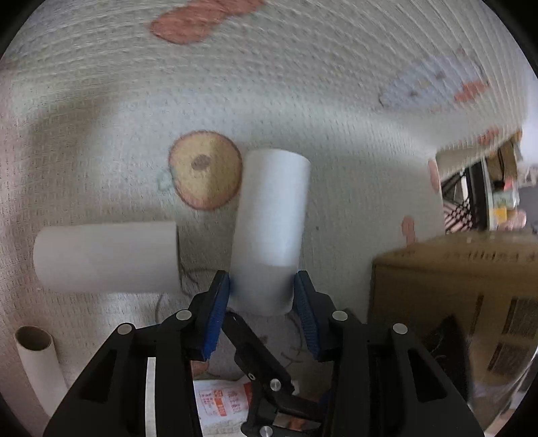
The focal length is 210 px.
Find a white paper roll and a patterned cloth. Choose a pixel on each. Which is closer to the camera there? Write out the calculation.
White paper roll: pixel (272, 229), depth ≈ 11.7 cm
Patterned cloth: pixel (302, 84), depth ≈ 15.9 cm
Depths: 11.7 < 15.9
Answer: white paper roll
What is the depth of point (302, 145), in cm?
17.1
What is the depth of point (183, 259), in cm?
14.1
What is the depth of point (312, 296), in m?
0.095
